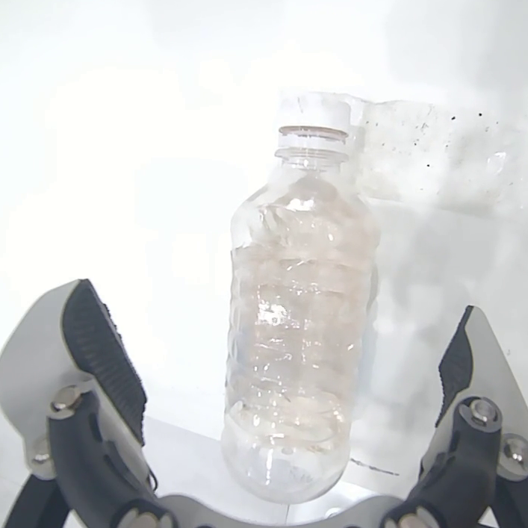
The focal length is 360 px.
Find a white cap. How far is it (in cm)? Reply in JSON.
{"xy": [311, 109], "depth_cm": 13.7}
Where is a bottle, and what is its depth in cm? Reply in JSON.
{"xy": [304, 235], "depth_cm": 13.3}
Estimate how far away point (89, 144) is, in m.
0.209
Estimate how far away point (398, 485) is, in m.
0.224
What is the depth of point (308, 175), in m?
0.142
